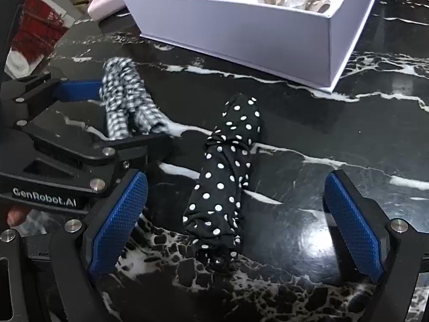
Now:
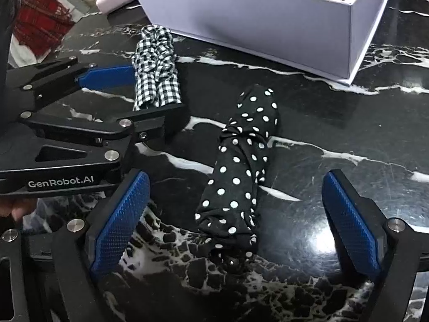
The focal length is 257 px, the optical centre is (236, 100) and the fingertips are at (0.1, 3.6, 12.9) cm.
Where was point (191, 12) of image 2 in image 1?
[179, 22]
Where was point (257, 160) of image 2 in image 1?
[241, 166]
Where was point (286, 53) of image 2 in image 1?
[269, 62]
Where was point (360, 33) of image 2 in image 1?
[341, 42]
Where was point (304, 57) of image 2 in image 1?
[287, 66]
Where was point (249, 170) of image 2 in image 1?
[232, 175]
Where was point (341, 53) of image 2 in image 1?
[321, 62]
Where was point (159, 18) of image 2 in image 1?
[148, 26]
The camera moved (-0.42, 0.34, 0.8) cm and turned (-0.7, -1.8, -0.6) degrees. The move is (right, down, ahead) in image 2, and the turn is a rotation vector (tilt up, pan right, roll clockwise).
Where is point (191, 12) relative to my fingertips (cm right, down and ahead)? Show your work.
In image 1: (179, 22)
Lens distortion: small
Without the rotation = (179, 22) rotated by (0.7, 1.8, 0.6) degrees = (188, 19)
Disparity in y = 19 - 12 = 7 px, too small to triangulate
Depth ≈ 20.3 cm
Right of the camera ≈ -3.8 cm
Down from the camera ≈ -7.4 cm
Offset = (right, down, depth) - fingertips = (-3.8, -7.4, 20.3) - (0.1, 3.6, 12.9) = (-3.9, -11.0, 7.4) cm
Between the fingers? no
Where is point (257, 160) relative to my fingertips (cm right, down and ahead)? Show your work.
In image 1: (241, 166)
Lens distortion: small
Without the rotation = (241, 166) rotated by (0.7, 1.8, 0.6) degrees = (248, 163)
Disparity in x = 248 - 257 = -9 px, too small to triangulate
Depth ≈ 12.4 cm
Right of the camera = (x - centre x) × depth / focal length = (257 - 236) × 12.4 / 257 = 1.0 cm
Down from the camera = (y - centre y) × depth / focal length = (160 - 100) × 12.4 / 257 = 2.9 cm
Offset = (right, down, depth) - fingertips = (1.0, 2.9, 12.4) - (0.1, 3.6, 12.9) = (0.9, -0.7, -0.5) cm
Between the fingers? yes
